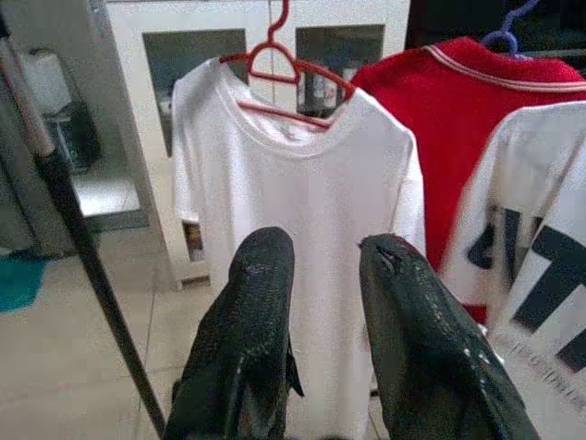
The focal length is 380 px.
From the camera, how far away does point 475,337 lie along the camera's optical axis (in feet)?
0.199

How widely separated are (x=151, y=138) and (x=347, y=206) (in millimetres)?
698

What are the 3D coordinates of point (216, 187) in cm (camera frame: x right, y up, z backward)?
(-10.5, 4.5, -51.8)

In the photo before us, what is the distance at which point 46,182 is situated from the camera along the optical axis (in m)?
0.395

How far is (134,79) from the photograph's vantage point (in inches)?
33.55

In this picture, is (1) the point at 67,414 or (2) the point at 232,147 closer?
(2) the point at 232,147

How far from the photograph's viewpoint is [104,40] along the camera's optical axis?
90.3cm

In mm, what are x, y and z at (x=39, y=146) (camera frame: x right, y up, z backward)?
(-252, 73, -373)

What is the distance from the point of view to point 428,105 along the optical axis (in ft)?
1.564

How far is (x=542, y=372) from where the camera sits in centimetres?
38.9

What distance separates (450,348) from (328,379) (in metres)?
0.526

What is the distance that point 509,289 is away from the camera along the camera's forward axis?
0.399 m

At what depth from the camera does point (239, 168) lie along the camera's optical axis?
1.571 feet

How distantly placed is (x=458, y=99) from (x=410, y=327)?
1.526 feet

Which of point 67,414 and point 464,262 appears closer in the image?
point 464,262

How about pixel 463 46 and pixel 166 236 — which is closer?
pixel 463 46

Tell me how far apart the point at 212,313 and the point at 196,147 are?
18.56 inches

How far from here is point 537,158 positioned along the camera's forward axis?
34.0cm

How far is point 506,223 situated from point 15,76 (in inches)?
19.23

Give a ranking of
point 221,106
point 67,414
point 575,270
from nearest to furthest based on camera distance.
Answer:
1. point 575,270
2. point 221,106
3. point 67,414

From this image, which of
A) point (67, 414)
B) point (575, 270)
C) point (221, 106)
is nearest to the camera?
point (575, 270)

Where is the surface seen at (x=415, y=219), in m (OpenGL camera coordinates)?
(0.115, 0.000, -0.353)

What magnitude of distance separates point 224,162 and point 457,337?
455mm
